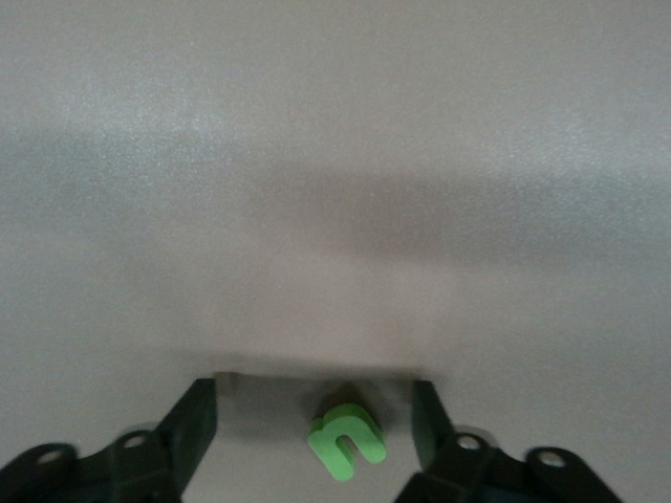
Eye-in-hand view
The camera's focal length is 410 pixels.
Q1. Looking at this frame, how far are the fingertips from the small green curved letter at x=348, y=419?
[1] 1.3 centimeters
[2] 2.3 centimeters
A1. 2

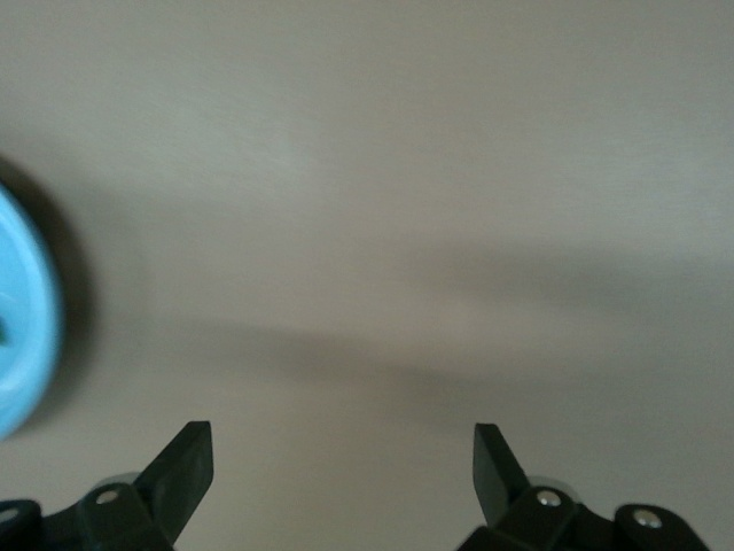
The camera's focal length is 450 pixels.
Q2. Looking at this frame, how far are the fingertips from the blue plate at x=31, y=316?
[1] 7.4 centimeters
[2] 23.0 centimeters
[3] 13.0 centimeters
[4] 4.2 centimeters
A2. 2

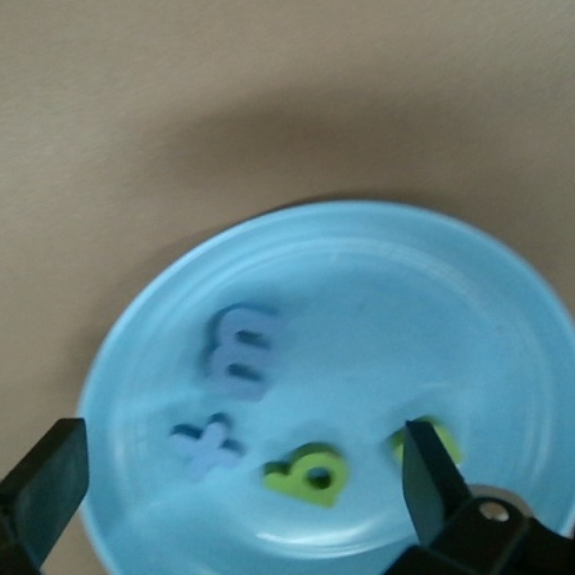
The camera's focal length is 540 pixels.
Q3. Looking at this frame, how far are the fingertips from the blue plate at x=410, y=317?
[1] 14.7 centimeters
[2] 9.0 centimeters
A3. 2

